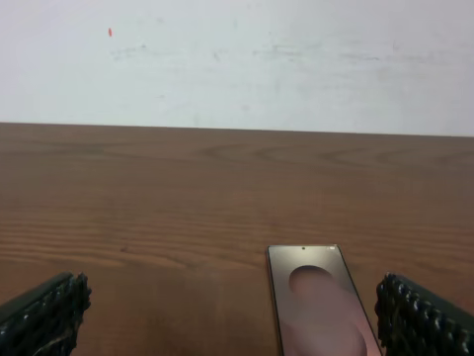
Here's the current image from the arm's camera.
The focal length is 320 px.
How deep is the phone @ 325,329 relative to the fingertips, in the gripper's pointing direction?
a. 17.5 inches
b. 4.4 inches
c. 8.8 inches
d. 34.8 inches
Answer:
b
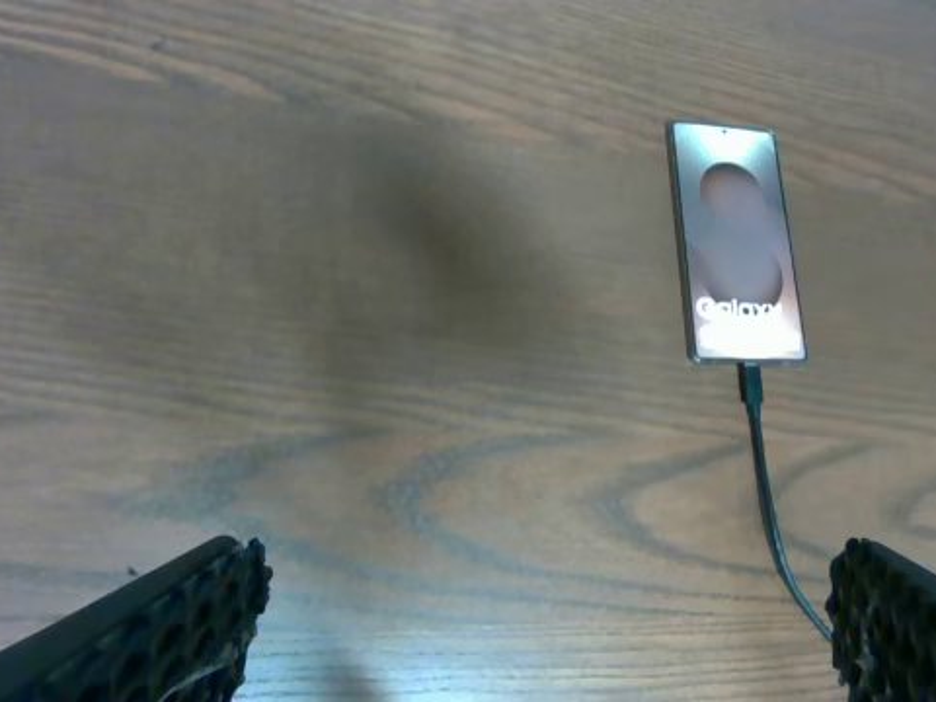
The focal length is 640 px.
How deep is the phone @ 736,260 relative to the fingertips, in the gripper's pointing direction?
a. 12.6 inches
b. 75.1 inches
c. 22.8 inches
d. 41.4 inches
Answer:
a
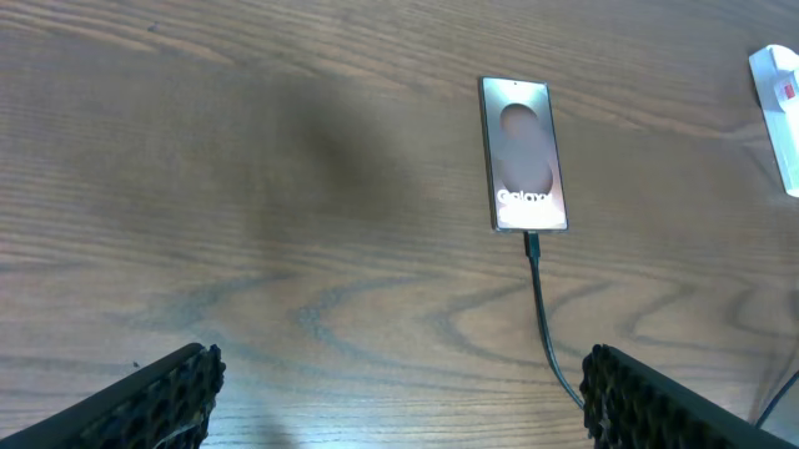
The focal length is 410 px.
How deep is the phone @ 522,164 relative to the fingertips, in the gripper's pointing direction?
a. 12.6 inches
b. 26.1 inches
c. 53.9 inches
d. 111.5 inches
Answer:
a
